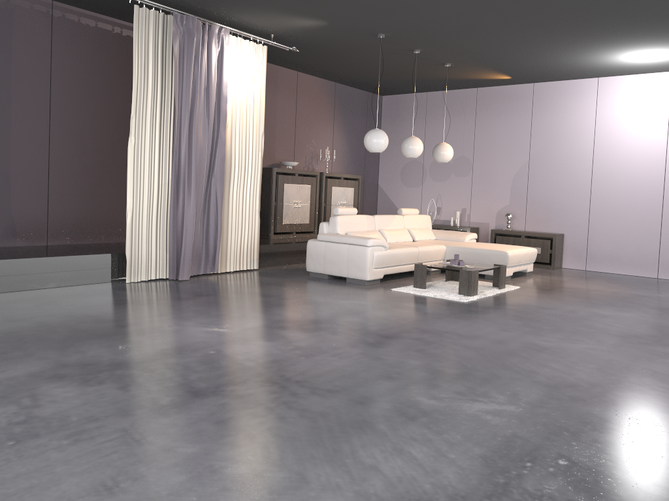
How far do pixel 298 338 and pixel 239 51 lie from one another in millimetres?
4210

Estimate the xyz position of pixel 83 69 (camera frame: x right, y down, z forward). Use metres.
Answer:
(-2.89, -1.76, 6.67)

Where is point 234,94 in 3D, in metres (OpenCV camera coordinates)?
(-1.20, -1.54, 6.95)

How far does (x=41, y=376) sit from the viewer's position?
301 cm

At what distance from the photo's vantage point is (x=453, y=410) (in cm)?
278

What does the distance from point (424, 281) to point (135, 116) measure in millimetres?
3531

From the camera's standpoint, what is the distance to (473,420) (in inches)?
105

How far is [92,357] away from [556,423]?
8.36 feet

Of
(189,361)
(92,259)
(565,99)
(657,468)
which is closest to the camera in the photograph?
(657,468)

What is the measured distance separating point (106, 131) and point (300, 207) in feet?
10.6

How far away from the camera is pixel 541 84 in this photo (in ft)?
31.1

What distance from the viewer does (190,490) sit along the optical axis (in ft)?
6.35

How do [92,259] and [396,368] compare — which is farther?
[92,259]

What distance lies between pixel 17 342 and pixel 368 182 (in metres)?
8.22

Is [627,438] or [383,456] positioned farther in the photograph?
[627,438]

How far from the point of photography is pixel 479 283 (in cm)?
707

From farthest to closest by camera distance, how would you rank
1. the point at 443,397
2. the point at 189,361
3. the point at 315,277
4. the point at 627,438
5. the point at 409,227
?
1. the point at 409,227
2. the point at 315,277
3. the point at 189,361
4. the point at 443,397
5. the point at 627,438

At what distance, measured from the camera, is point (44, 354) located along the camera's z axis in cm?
339

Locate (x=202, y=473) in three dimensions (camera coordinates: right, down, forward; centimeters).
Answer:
(-47, 90, 206)

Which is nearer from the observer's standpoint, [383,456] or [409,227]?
[383,456]

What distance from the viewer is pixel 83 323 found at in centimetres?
419

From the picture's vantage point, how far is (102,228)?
6.98m

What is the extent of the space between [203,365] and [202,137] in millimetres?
3649
